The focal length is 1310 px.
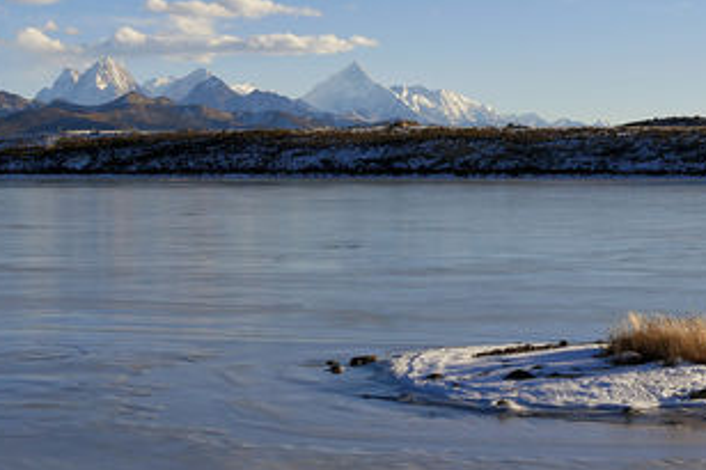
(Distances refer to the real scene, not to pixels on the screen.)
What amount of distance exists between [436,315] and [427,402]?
5.87 metres

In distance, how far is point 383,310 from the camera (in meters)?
17.2

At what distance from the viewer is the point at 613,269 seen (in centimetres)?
2259

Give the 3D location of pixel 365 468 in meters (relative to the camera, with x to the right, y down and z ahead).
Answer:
(0.08, 1.55, 8.67)

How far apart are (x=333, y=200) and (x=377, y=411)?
38.9 metres

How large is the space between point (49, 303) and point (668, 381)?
9.49 meters

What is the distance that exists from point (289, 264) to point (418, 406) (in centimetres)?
1290

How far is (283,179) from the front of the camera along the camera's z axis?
248 ft

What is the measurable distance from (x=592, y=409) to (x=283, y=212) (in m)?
30.7

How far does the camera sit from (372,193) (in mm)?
55890

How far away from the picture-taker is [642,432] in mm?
9833

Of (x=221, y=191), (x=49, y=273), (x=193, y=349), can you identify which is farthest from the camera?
(x=221, y=191)

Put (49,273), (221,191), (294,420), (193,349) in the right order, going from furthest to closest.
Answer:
1. (221,191)
2. (49,273)
3. (193,349)
4. (294,420)

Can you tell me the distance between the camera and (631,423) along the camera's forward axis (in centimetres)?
1016

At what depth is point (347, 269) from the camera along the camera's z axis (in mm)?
22863

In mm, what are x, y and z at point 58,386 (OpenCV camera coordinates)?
(-2633, 1353, 11593)

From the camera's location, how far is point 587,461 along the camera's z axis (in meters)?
8.89

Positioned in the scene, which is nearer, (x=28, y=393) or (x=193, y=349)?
(x=28, y=393)

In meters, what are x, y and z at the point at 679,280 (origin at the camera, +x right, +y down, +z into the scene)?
(5.09, 0.72, 20.63)

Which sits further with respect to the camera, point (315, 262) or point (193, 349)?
point (315, 262)

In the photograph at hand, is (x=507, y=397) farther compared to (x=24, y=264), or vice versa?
(x=24, y=264)

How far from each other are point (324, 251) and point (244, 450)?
57.5 ft

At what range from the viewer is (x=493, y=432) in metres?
9.85
